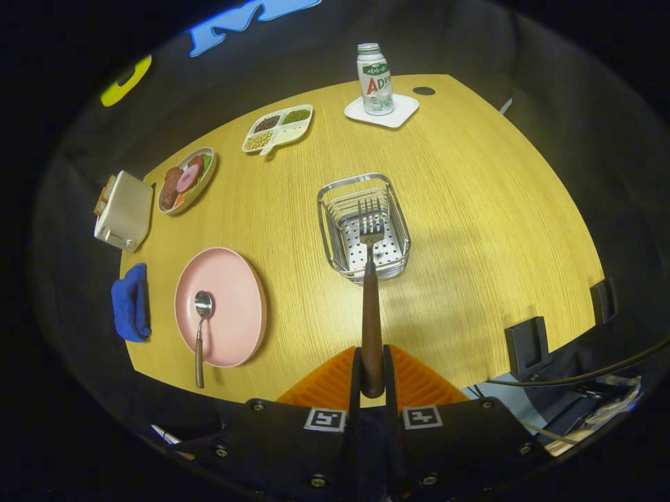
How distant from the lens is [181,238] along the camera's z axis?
0.415 m

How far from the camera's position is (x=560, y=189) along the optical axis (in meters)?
0.241

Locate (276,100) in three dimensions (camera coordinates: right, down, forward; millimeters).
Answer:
(-211, -542, 557)

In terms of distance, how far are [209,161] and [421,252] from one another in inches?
20.86

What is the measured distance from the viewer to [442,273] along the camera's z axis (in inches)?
10.25

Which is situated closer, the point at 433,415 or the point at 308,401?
the point at 433,415

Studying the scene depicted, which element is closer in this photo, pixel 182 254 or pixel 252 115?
pixel 182 254

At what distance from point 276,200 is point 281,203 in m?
0.015

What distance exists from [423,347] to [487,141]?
1.384 ft

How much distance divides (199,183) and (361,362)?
50.2 centimetres

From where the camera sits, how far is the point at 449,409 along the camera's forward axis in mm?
55

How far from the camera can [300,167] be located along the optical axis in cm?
39.2

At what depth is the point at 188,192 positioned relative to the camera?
16.31 inches

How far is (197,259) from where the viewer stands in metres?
0.346

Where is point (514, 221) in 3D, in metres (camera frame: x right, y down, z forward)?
(0.254, -0.053, 0.252)

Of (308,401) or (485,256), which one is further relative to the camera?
(485,256)

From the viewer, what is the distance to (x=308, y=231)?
1.101ft

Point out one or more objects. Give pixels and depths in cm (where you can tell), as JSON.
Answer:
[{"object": "divided dish", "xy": [278, 127], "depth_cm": 44.8}, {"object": "spoon", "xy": [201, 327], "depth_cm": 31.3}, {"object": "bottle", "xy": [373, 79]}, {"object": "white toaster", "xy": [123, 210]}, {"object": "wire cutlery holder", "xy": [354, 253]}, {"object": "blue cloth", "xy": [131, 301]}]
